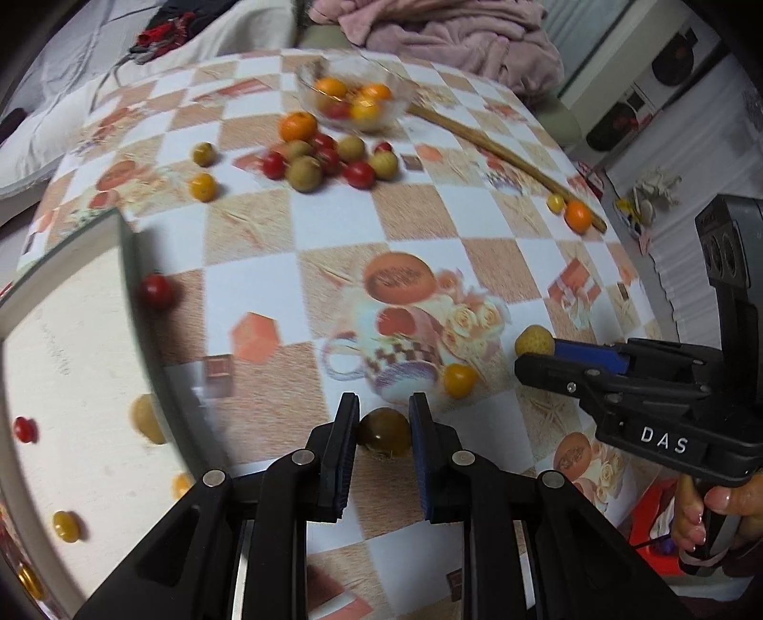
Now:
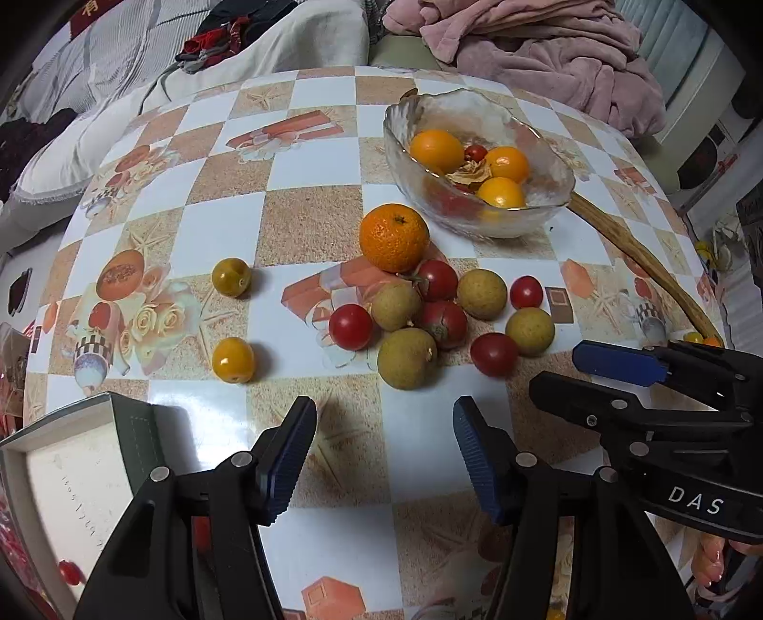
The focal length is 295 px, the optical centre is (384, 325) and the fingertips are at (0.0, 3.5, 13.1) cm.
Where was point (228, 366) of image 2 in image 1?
[197, 186]
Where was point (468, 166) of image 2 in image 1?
[349, 96]
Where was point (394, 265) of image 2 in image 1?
[297, 136]
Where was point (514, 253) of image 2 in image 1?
[378, 137]
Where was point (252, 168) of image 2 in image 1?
[212, 110]
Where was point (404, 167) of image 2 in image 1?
[307, 95]
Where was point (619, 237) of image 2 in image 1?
[470, 135]
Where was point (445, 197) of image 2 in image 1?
[331, 105]
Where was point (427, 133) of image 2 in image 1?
[323, 80]
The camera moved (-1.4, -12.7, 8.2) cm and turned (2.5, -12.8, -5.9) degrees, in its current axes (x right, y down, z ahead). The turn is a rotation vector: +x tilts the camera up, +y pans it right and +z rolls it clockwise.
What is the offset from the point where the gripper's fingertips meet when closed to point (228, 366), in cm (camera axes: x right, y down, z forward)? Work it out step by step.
Match in image 1: (197, 186)
Lens distortion: too large to triangulate
Depth ~ 11.8 cm
Right of the camera ~ -7.0 cm
Down from the camera ~ 1.9 cm
From the fingertips = (right, down, depth) - fingertips = (-7.0, 1.9, 11.8) - (0.0, 3.5, 13.1) = (-7.0, -1.6, -1.3) cm
Between the fingers? no
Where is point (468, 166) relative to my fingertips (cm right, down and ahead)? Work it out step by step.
Match in image 1: (349, 96)
Lens distortion: too large to triangulate
Depth ~ 17.3 cm
Right of the camera ~ 5.7 cm
Down from the camera ~ -10.8 cm
From the fingertips = (right, down, depth) - fingertips = (5.7, -10.8, 17.3) - (0.0, 3.5, 13.1) = (5.7, -14.3, 4.2) cm
Between the fingers? no
